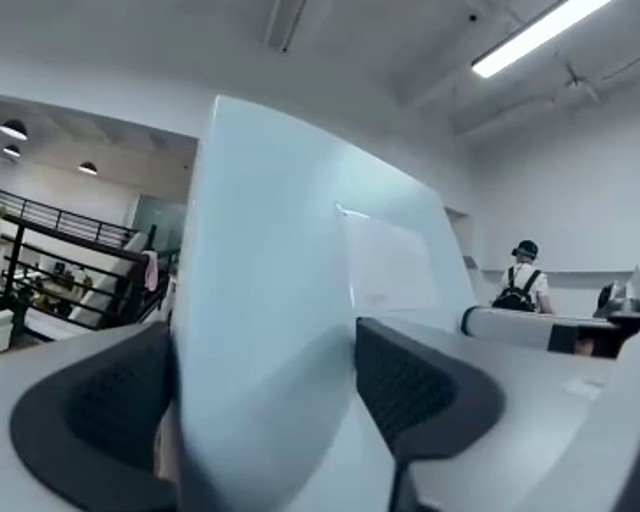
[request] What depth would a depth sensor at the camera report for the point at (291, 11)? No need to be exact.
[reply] ~1.8 meters
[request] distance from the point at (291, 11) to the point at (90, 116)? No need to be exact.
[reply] ~2.3 meters
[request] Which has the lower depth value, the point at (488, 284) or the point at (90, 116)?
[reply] The point at (90, 116)
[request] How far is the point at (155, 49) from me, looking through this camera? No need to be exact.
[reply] ~1.8 meters
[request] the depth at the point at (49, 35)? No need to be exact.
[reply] ~1.3 meters
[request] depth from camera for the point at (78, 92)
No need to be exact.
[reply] ~1.6 meters
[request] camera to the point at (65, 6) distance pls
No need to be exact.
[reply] ~1.3 meters
